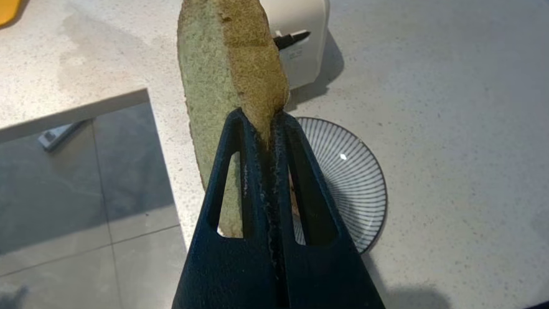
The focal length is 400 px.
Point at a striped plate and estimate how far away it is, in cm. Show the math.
Pixel: (345, 158)
Opposite edges: (328, 121), (379, 233)
Apparent size = √((379 − 328)² + (233 − 121)²) = 123 px
Real size ≈ 14.1 cm
Depth = focal length × real size / apparent size = 400 × 14.1 / 123 = 45.9 cm
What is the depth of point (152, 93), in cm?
55.2
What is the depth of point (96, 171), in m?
1.407
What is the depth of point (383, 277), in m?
0.442
